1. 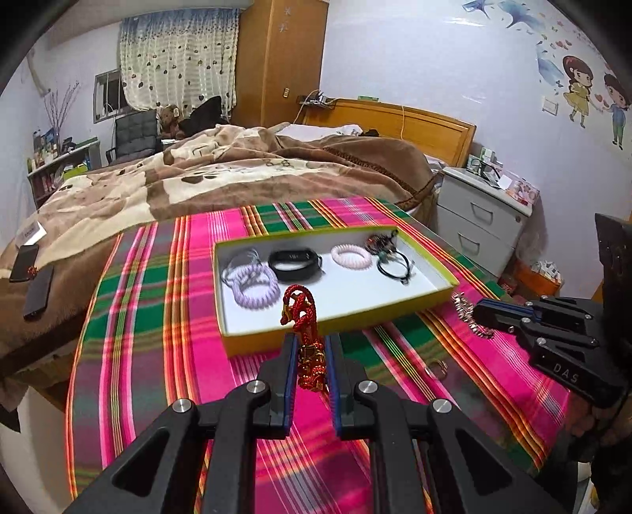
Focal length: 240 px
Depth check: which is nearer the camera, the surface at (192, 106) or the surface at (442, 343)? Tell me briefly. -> The surface at (442, 343), it seems.
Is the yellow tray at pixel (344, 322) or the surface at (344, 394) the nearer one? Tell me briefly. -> I'd say the surface at (344, 394).
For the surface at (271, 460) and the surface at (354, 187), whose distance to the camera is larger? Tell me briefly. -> The farther one is the surface at (354, 187).
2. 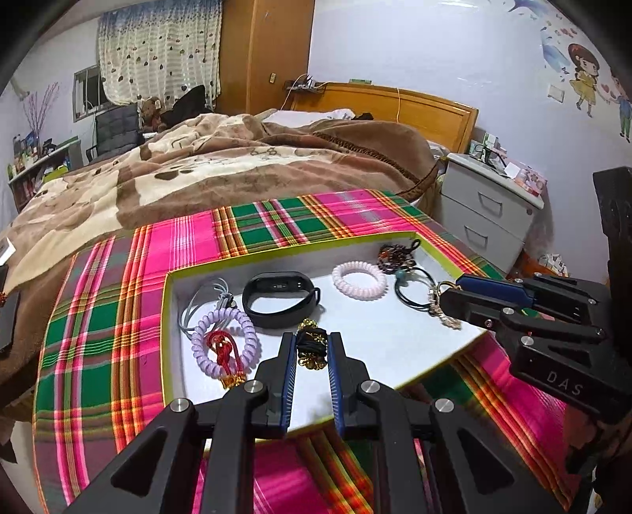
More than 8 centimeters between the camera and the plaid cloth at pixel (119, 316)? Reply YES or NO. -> YES.
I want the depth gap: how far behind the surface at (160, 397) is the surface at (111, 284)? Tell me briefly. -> About 7.3 centimeters further away.
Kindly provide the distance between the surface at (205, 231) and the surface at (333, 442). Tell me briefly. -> Estimated: 28.4 centimeters.
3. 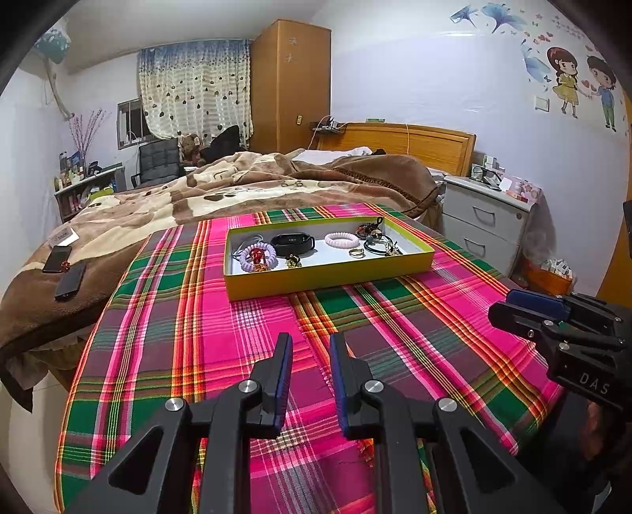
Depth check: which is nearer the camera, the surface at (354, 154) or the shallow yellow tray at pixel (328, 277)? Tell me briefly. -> The shallow yellow tray at pixel (328, 277) is in front.
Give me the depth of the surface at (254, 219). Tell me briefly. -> It's about 50.4 centimeters away.
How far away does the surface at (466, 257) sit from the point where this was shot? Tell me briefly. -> Looks like 37.6 centimeters.
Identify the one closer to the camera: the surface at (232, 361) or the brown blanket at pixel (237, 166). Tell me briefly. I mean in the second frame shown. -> The surface at (232, 361), it seems.
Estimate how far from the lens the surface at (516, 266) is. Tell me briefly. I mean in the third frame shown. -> Maybe 80.2 centimeters.
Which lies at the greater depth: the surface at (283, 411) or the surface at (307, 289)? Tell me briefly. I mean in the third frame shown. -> Looks like the surface at (307, 289).
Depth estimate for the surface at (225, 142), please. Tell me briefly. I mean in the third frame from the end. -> About 114.7 centimeters.
